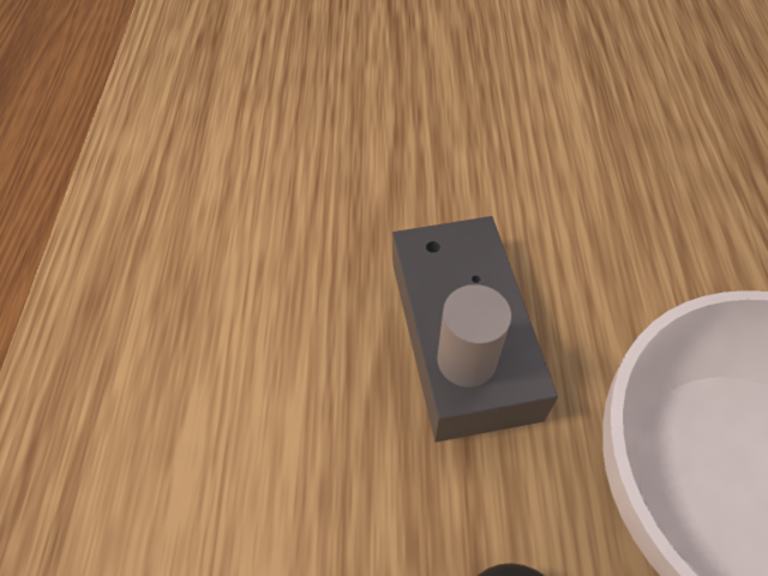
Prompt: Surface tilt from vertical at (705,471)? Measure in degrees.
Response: 90

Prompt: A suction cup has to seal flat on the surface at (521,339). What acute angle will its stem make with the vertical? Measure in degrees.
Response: 0

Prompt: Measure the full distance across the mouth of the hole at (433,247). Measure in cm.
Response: 0.7

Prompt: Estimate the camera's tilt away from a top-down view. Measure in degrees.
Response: 33

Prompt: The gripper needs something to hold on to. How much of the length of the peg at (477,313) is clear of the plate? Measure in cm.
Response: 4.1

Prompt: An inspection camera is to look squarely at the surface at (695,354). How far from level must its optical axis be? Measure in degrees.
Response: 39

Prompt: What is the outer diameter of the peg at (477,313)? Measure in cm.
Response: 2.7

